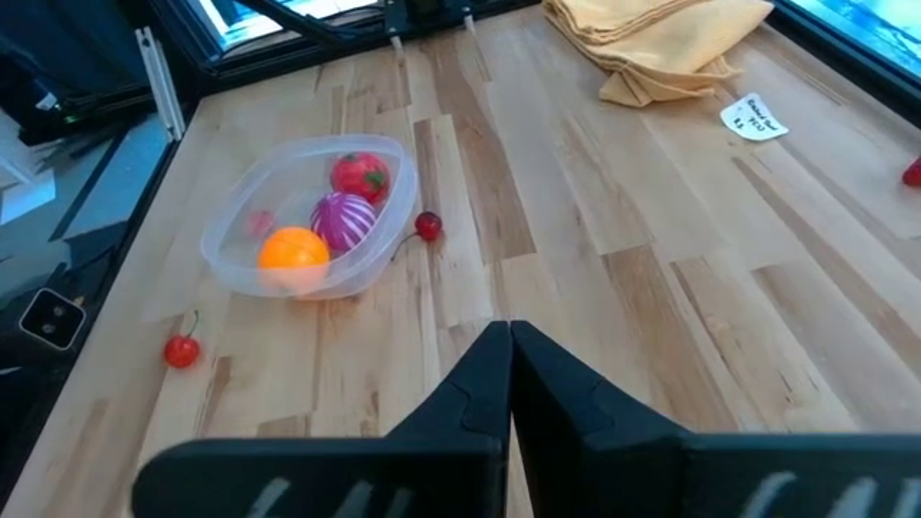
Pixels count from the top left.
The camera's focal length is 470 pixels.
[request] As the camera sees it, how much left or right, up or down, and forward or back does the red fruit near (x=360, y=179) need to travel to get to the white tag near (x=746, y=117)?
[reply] 349 millimeters to the right, 59 millimeters up, 11 millimeters forward.
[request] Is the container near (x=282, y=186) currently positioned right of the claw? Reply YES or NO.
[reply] NO.
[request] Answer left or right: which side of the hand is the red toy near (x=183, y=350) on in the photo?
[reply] Left.
